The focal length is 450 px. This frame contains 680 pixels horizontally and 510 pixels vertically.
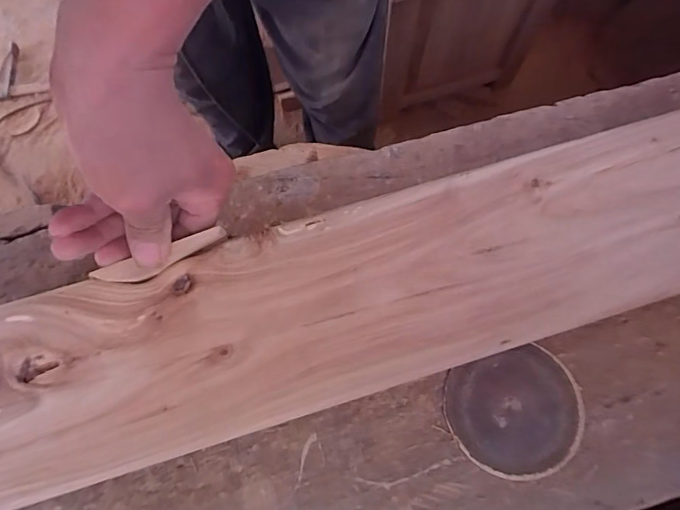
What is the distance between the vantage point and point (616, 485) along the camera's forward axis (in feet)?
1.012

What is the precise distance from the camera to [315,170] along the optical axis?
1.275 feet

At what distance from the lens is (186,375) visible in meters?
0.269

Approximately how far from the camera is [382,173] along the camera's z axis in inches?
15.23

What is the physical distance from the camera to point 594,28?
133.7 centimetres

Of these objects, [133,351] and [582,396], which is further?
[582,396]

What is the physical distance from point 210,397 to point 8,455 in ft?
0.377

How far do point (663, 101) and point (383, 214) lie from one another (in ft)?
0.996

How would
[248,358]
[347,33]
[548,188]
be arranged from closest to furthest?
1. [248,358]
2. [548,188]
3. [347,33]

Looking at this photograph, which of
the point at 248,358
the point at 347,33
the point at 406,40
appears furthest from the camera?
the point at 406,40

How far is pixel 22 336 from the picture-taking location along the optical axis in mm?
277

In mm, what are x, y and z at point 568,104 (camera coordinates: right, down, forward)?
(205, -134, 407)

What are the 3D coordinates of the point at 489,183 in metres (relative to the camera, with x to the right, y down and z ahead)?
(0.102, -0.049, 0.310)

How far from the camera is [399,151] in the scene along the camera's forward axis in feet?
1.292

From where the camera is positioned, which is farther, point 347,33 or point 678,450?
point 347,33

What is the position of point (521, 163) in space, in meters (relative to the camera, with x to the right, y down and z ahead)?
(0.125, -0.063, 0.313)

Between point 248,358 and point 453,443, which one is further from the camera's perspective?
point 453,443

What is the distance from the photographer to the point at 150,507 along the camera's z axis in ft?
1.014

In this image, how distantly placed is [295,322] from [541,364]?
186mm

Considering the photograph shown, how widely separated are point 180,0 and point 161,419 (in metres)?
0.221

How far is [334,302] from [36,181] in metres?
1.175

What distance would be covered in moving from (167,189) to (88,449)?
0.502 ft

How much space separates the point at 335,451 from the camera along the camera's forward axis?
12.53 inches
